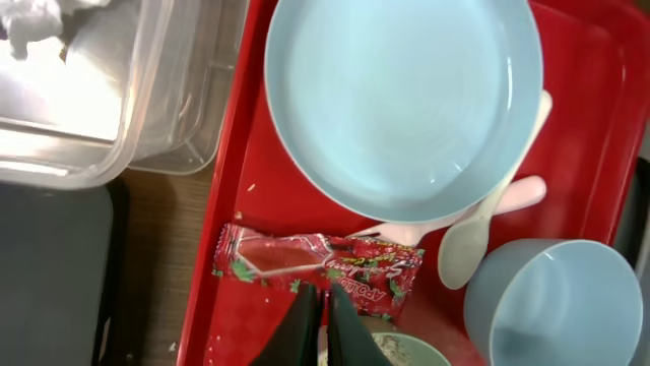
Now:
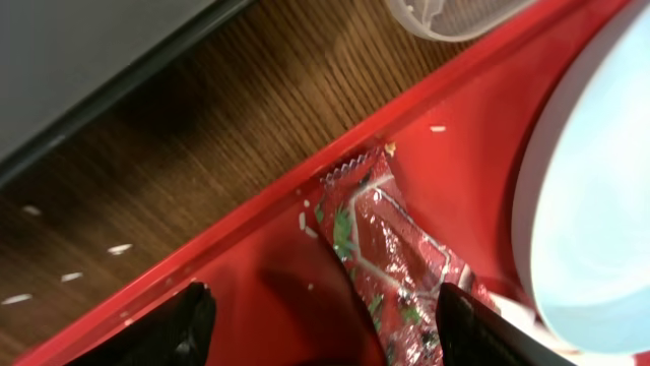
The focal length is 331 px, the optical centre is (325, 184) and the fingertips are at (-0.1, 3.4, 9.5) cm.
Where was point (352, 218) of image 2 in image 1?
[242, 259]
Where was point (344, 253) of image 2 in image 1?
[249, 277]
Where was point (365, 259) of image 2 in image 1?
[266, 271]
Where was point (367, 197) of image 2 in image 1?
[241, 246]
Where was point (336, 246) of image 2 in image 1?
[242, 278]
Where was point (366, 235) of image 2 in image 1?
[256, 261]
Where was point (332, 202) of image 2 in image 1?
[223, 262]
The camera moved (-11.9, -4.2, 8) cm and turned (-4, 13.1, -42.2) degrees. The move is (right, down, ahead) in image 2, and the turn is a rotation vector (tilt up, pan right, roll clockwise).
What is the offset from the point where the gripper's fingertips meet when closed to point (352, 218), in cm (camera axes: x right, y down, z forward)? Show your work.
Same point in image 1: (242, 259)
Lens distortion: small
Without the rotation = (242, 259) rotated by (4, -13.1, 42.2) degrees = (138, 133)
Parallax in x = 138 - 352 = -214 px
Pixels from centre = 138 - 325 = -187 px
Depth = (focal length * move right - pixels from centre * move ahead) / parallax = (331 * (-11.9) - (-187) * 8) / (-214) = (-3938.9 - (-1496)) / (-214) = -2442.9 / (-214) = 11.4 cm
Right of the camera = (x - centre x) * depth / focal length = (352 - 325) * 11.4 / 331 = 0.9 cm
Down from the camera = (y - centre y) * depth / focal length = (218 - 184) * 11.4 / 331 = 1.2 cm
From the fingertips = (right, down, depth) - fingertips = (0.9, 1.2, 11.4) - (-0.1, 3.4, 9.5) = (1.0, -2.2, 1.9) cm
Between the fingers? no
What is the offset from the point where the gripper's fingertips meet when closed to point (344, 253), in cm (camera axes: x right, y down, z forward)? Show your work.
Same point in image 1: (249, 277)
Lens distortion: small
Without the rotation = (249, 277) rotated by (4, -13.1, 42.2) degrees = (131, 153)
Parallax in x = 131 - 344 = -213 px
Pixels from centre = 131 - 325 = -194 px
Depth = (focal length * move right - pixels from centre * move ahead) / parallax = (331 * (-11.9) - (-194) * 8) / (-213) = (-3938.9 - (-1552)) / (-213) = -2386.9 / (-213) = 11.2 cm
Right of the camera = (x - centre x) * depth / focal length = (344 - 325) * 11.2 / 331 = 0.6 cm
Down from the camera = (y - centre y) * depth / focal length = (253 - 184) * 11.2 / 331 = 2.3 cm
From the fingertips = (right, down, depth) - fingertips = (0.6, 2.3, 11.2) - (-0.1, 3.4, 9.5) = (0.7, -1.1, 1.7) cm
Between the fingers? no
